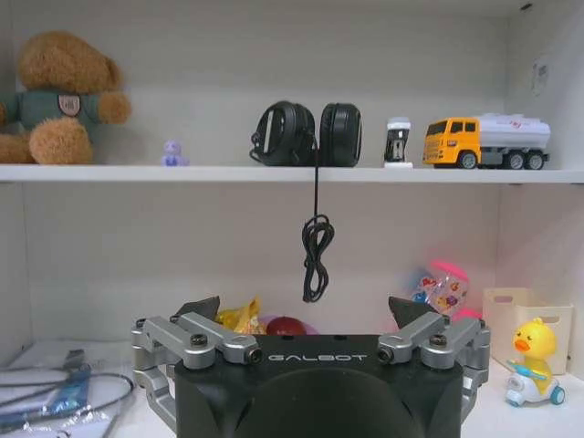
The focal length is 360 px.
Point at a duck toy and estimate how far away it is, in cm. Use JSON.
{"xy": [529, 360], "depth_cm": 52.3}
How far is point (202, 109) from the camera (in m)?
0.678
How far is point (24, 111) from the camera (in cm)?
55.3
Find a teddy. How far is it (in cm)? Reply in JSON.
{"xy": [59, 96], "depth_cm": 56.2}
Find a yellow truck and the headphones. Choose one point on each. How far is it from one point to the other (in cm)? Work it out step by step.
Yellow truck: at (493, 140), depth ~ 57.8 cm
Headphones: at (306, 134), depth ~ 48.2 cm
Difference across the image ~ 31.1 cm
Depth difference = 57.8 - 48.2 = 9.6 cm
Total distance = sqrt(difference across the image**2 + depth difference**2) = sqrt(31.1**2 + 9.6**2) = 32.5 cm
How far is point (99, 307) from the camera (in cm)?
69.4
